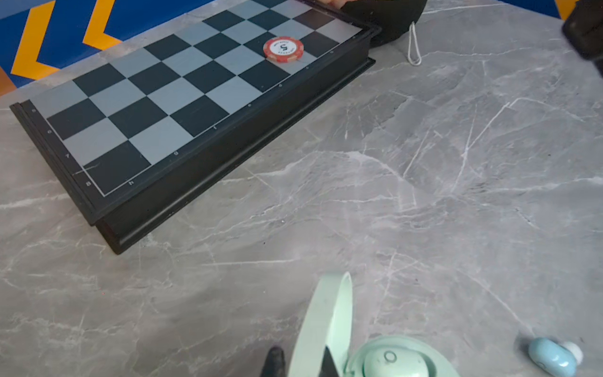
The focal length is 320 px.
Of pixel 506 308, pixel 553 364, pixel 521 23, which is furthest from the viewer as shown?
pixel 521 23

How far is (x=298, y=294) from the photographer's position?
211 mm

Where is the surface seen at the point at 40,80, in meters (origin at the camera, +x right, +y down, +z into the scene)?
(-0.292, -0.113, 0.352)

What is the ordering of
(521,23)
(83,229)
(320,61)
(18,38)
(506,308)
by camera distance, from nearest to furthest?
(506,308)
(83,229)
(320,61)
(18,38)
(521,23)

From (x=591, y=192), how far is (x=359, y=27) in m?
0.252

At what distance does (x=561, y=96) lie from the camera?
0.331 m

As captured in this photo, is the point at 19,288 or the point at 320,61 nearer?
the point at 19,288

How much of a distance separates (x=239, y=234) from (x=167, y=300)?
0.061 meters

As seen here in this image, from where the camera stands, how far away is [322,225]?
0.241 meters

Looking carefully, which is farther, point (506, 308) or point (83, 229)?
point (83, 229)

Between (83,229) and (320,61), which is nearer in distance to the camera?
(83,229)

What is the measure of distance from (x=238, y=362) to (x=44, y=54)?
405 millimetres

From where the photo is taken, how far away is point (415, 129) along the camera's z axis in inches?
11.89

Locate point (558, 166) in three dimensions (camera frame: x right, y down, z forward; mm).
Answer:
(221, -18, 275)

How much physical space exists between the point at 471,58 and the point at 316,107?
20.3 cm

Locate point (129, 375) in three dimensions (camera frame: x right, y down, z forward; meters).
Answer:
(-0.098, 0.100, 0.184)

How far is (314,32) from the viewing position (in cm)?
33.5

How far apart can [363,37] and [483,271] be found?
0.774 ft

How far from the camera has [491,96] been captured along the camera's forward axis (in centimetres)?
33.1

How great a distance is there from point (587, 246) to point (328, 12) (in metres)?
0.316

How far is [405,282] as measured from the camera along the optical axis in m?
0.215

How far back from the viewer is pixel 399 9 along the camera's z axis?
0.336 m

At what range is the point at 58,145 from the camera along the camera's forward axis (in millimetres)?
239
